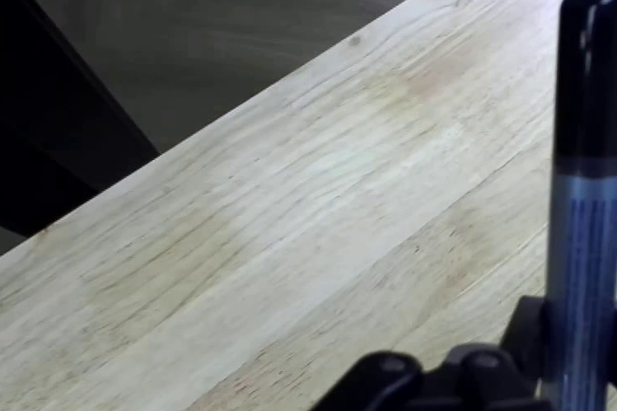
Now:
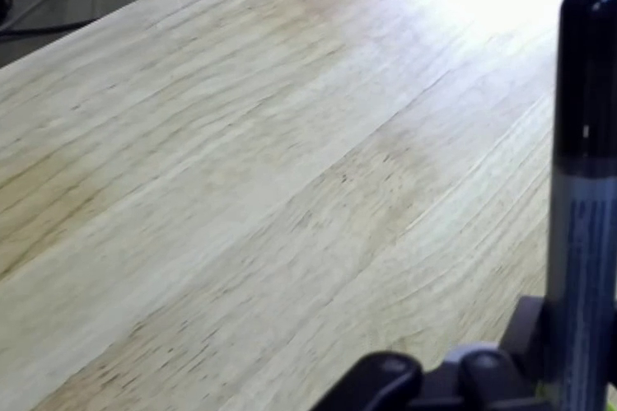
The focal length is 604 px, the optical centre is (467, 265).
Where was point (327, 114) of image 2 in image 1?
[412, 191]
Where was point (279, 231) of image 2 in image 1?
[363, 289]
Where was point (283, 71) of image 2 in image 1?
[384, 149]
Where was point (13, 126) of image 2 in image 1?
[189, 191]
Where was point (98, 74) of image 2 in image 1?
[248, 148]
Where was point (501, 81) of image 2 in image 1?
hidden
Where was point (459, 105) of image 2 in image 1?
[521, 187]
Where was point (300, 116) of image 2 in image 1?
[391, 191]
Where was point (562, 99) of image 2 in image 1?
moved
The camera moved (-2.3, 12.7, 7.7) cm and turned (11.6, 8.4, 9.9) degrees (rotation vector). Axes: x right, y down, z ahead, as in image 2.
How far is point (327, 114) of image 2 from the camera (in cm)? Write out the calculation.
Same point in image 1: (412, 191)
Lens distortion: small
Without the rotation = (412, 191) rotated by (-11.6, -8.4, -9.9) degrees = (320, 332)
Disparity in y = 332 - 114 = 218 px
Pixels from centre = 332 - 265 = 67 px
Depth = (focal length * move down - pixels from centre * move ahead) / disparity = (604 * 12.7 - 67 * 7.7) / 218 = (7670.8 - 515.9) / 218 = 7154.9 / 218 = 32.8 cm
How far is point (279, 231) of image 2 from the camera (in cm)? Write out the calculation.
Same point in image 1: (363, 289)
Lens distortion: small
Without the rotation = (363, 289) rotated by (-11.6, -8.4, -9.9) degrees = (281, 444)
Disparity in y = 444 - 231 = 213 px
Pixels from centre = 444 - 265 = 179 px
Depth = (focal length * move down - pixels from centre * move ahead) / disparity = (604 * 12.7 - 179 * 7.7) / 213 = (7670.8 - 1378.3) / 213 = 6292.5 / 213 = 29.5 cm
